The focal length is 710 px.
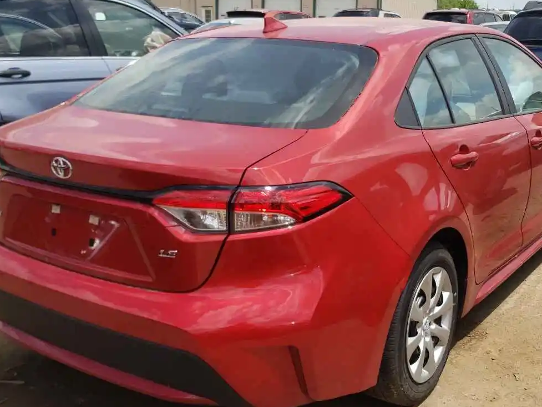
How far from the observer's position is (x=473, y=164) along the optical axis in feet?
10.8

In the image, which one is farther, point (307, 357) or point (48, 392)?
point (48, 392)

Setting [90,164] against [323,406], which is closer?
[90,164]

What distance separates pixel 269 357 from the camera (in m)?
2.40

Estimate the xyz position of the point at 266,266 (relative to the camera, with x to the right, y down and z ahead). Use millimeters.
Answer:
(-14, 208, 2364)

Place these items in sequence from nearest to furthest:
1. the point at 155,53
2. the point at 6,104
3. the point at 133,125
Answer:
the point at 133,125, the point at 155,53, the point at 6,104

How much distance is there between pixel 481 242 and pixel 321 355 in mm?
1340

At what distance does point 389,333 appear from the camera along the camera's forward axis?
2.81 m

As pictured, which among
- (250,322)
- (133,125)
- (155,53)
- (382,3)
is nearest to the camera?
(250,322)

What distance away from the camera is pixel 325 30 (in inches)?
133

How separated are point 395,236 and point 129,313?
3.34ft

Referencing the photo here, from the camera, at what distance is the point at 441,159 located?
3069mm

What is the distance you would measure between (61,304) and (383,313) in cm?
118

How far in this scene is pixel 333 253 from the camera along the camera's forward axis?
246cm

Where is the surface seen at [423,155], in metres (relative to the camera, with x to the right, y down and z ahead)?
(0.63, -0.20, 2.95)

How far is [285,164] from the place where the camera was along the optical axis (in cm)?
240

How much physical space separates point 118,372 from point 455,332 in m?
2.04

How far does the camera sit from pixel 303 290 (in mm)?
2397

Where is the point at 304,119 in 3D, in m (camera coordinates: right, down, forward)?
(0.13, -0.32, 2.71)

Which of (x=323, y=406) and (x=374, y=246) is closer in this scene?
(x=374, y=246)

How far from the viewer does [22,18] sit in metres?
5.08

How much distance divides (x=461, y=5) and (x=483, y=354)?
59.5 m

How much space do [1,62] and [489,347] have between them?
365 cm
